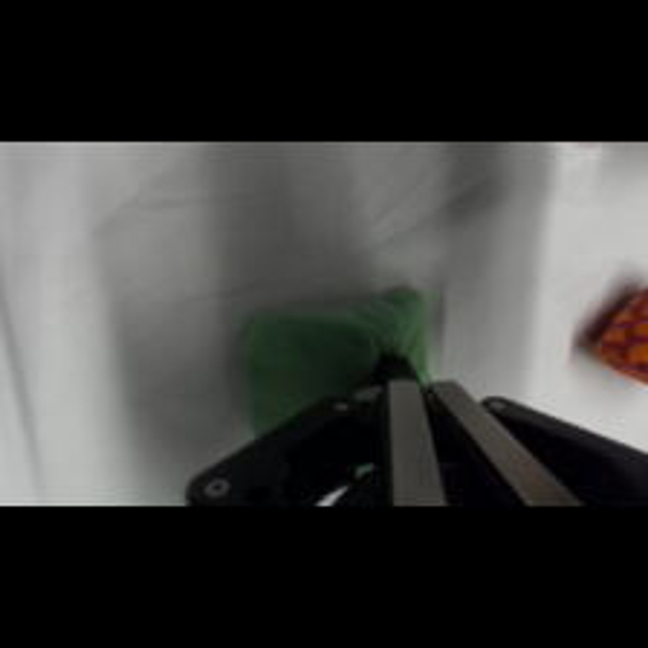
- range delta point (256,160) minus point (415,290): -0.028 m
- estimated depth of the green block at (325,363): 0.153 m
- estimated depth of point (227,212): 0.165 m
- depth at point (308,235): 0.174 m
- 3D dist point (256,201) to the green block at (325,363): 0.084 m
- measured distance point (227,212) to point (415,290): 0.104 m
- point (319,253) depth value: 0.177 m
